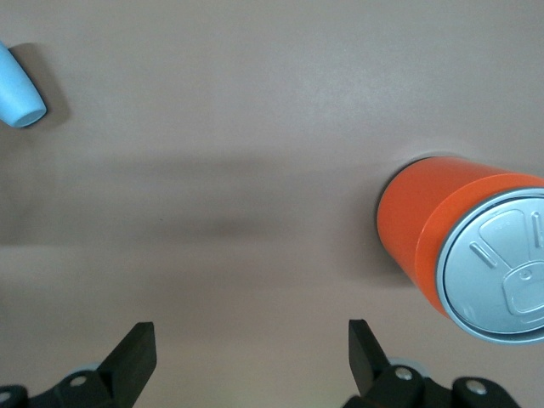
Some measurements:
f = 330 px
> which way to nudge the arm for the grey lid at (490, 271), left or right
Right, that's it.
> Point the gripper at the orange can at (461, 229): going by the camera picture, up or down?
Should be up.
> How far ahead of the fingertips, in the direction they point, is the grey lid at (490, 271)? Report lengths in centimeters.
15.2cm along the approach axis.
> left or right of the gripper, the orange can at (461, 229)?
right
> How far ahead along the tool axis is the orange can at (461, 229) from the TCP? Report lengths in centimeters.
Approximately 15.1cm.
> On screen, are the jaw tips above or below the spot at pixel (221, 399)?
In the photo, the jaw tips are above the spot at pixel (221, 399).
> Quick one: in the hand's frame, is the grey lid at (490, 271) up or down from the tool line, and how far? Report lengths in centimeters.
Shift 2.3cm down.
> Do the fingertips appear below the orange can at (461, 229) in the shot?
Yes.
